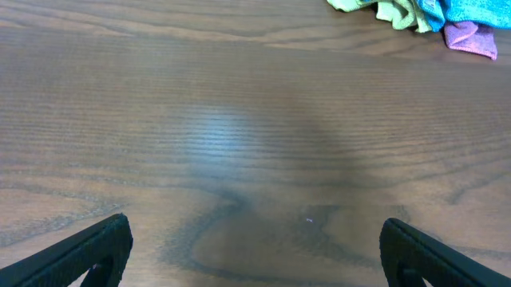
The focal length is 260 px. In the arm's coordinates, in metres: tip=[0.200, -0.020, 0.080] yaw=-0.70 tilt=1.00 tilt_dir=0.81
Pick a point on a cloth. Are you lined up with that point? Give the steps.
Cloth: pixel (469, 36)
Spot straight below the gripper: (239, 267)
Error right in the picture: about 0.274 m
Error up in the picture: about 0.262 m
Picture right, in the arm's axes = (cos(yaw), sin(yaw)) = (cos(-0.70), sin(-0.70)) = (0.765, -0.644)
Picture up, in the arm's axes = (-sin(yaw), cos(yaw)) = (0.644, 0.765)
Move = error right * picture right + error up * picture up = 0.274 * (0.765, -0.644) + 0.262 * (0.644, 0.765) = (0.378, 0.024) m
Goal = tip + move = (0.200, -0.020) + (0.378, 0.024) = (0.578, 0.004) m
Distance to move = sqrt(0.378^2 + 0.024^2) = 0.379 m
Lined up (within 0.02 m)? 0.379 >= 0.02, so no
